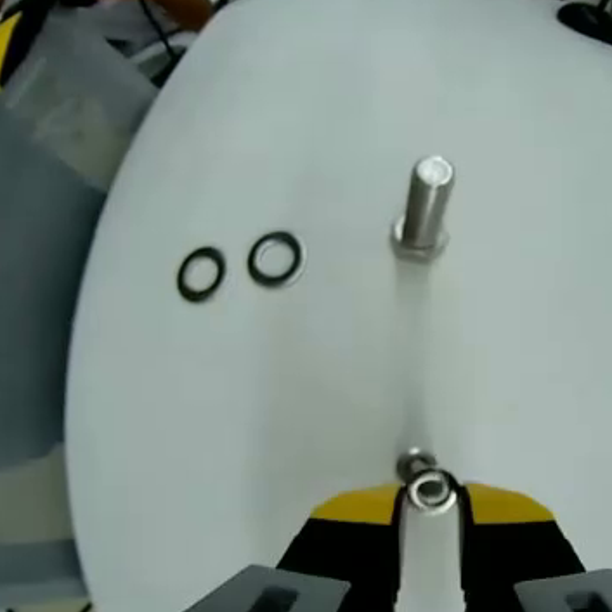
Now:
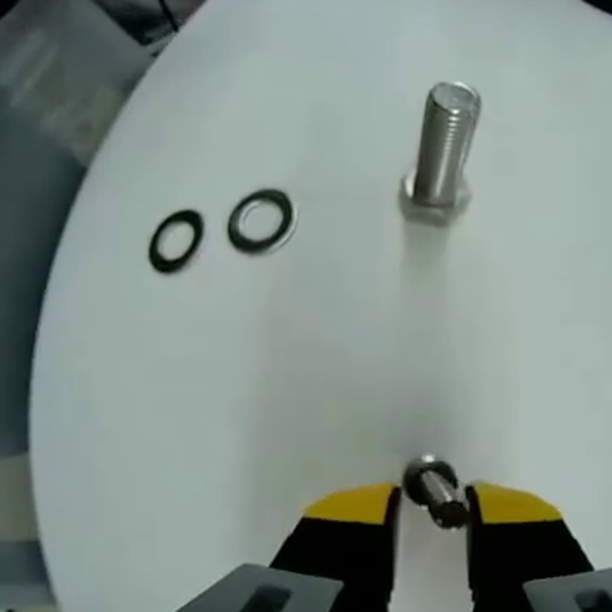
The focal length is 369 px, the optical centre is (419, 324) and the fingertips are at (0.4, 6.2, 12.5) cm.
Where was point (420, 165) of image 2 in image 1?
[407, 217]
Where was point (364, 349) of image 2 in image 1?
[364, 369]
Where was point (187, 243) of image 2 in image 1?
[212, 276]
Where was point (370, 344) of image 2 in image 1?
[368, 365]
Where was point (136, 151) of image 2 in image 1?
[150, 185]
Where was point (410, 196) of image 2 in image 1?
[399, 240]
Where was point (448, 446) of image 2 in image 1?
[437, 451]
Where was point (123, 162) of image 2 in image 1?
[138, 197]
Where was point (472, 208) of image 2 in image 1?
[450, 248]
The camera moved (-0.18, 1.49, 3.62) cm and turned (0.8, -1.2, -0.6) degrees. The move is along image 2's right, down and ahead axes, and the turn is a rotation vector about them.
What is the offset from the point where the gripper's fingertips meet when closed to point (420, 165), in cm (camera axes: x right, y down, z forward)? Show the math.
Same point in image 1: (407, 217)
Lens distortion: too large to triangulate
Depth by eye ≈ 14.1 cm
Right of the camera ≈ 0.0 cm
Down from the camera ≈ -6.5 cm
Offset = (right, down, depth) − fingertips = (0.0, -6.5, 14.1) − (0.4, 6.2, 12.5) = (-0.4, -12.7, 1.6) cm
If I closed now, would that point be between the fingertips? no
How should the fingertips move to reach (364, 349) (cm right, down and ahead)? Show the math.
Same point in image 1: (364, 369)
Lens distortion: small
Corrected for the turn = (364, 369) rotated by (-0.8, 1.2, 0.6) degrees = (371, 374)
Disparity in y = 374 − 349 = 25 px
Pixels from centre = 374 − 324 = 50 px
Depth = (focal length × move down − pixels from centre × move ahead) ÷ disparity = (369 × 1.49 − 50 × 3.62) ÷ 25 = (549.81 − 181) ÷ 25 = 368.81 ÷ 25 = 14.8 cm
Right of the camera = (x − centre x) × depth ÷ focal length = (364 − 419) × 14.8 ÷ 369 = -2.2 cm
Down from the camera = (y − centre y) × depth ÷ focal length = (349 − 324) × 14.8 ÷ 369 = 1.0 cm
Offset = (right, down, depth) − fingertips = (-2.2, 1.0, 14.8) − (0.4, 6.2, 12.5) = (-2.6, -5.2, 2.3) cm
If I closed now, would that point be between the fingertips? no
